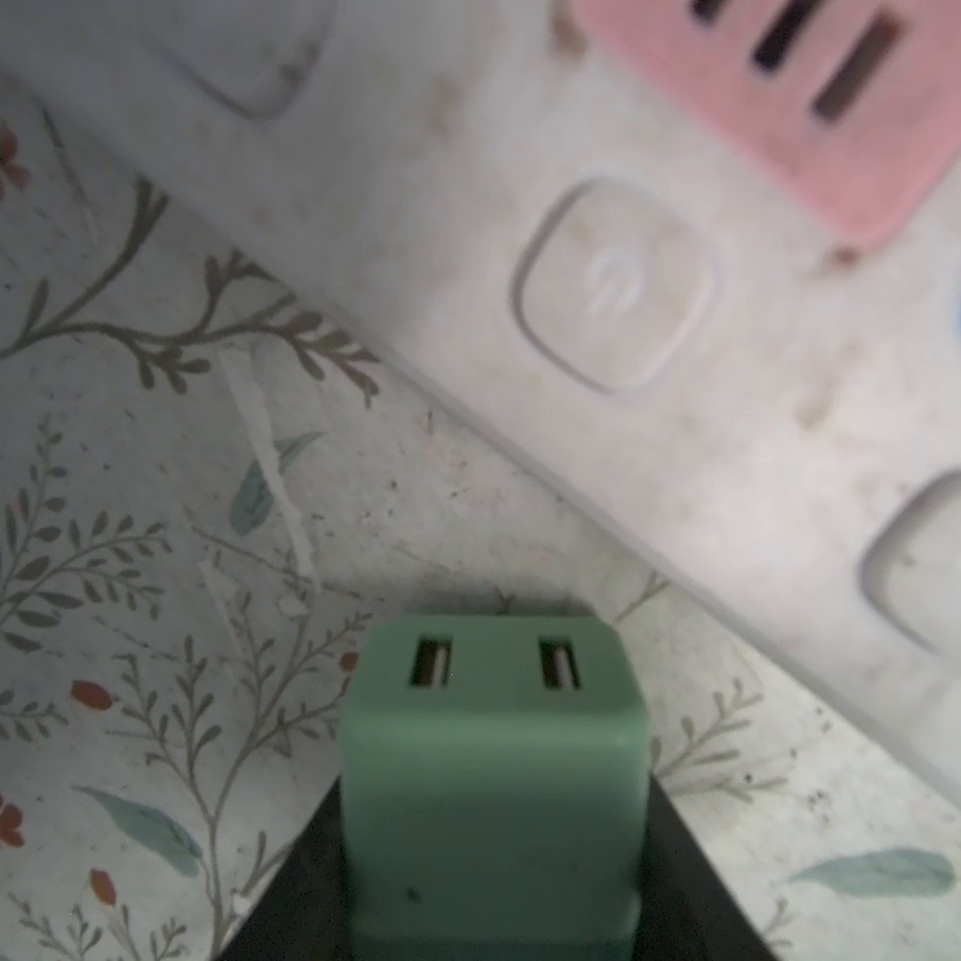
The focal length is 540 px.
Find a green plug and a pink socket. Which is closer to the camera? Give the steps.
Green plug: pixel (491, 749), depth ≈ 6.6 cm
Pink socket: pixel (803, 109), depth ≈ 4.5 cm
Comparison: 4.5 < 6.6
Answer: pink socket
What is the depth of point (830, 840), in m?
0.095
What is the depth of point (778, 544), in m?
0.054
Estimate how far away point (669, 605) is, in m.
0.088
